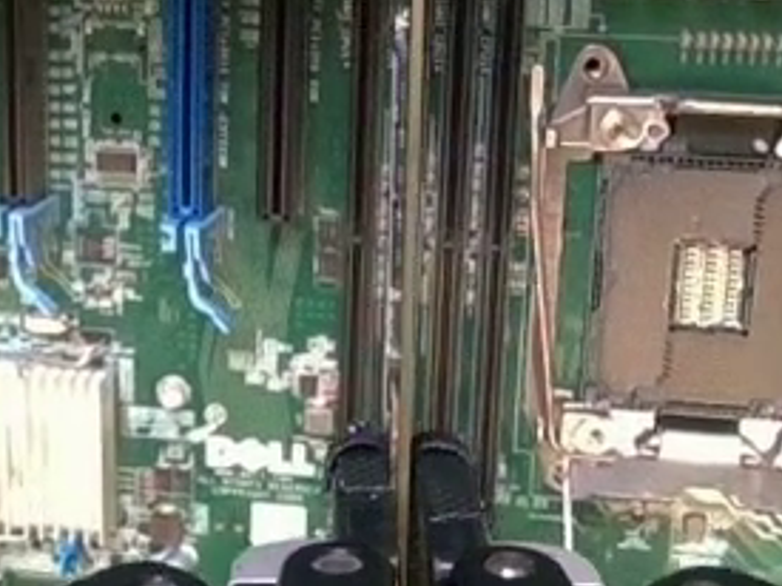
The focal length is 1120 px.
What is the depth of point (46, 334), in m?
0.271
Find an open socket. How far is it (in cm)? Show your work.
Pixel: (720, 265)
Endpoints: (709, 486), (726, 97)
Size in pixels = √((726 - 709)² + (486 - 97)²) = 389 px
True size ≈ 8.5 cm
Depth = focal length · true size / size in pixels = 1120 · 8.5 / 389 = 24.5 cm
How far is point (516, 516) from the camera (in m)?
0.260
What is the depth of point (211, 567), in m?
0.276
